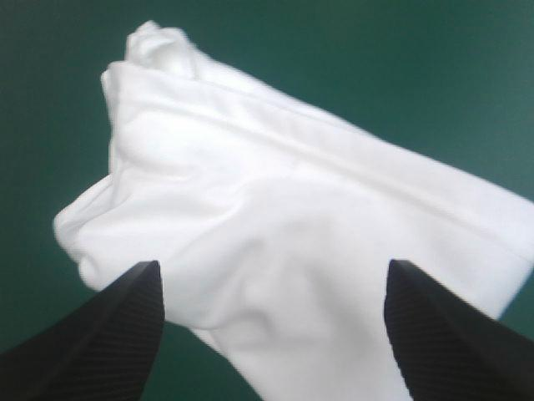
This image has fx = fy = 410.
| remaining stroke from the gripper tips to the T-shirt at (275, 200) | 13 cm. |
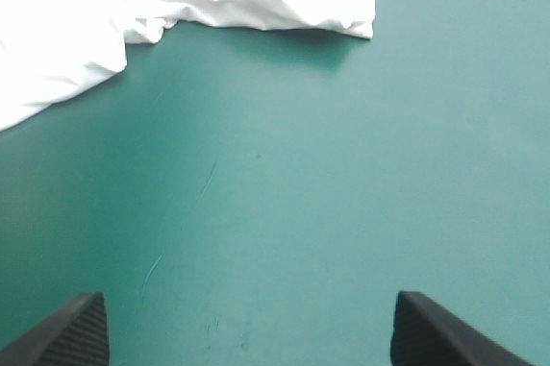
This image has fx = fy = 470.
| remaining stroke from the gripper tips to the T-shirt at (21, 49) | 31 cm. |
